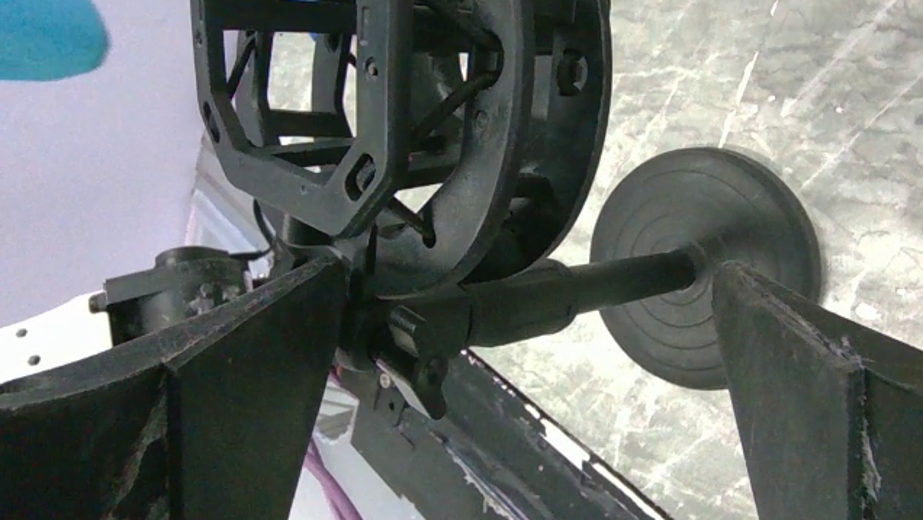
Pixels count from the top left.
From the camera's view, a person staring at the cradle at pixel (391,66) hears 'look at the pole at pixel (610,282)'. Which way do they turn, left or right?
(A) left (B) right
B
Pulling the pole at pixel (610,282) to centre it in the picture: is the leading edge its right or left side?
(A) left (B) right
A
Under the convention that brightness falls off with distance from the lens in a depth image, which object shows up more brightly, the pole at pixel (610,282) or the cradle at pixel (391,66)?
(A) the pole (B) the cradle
B
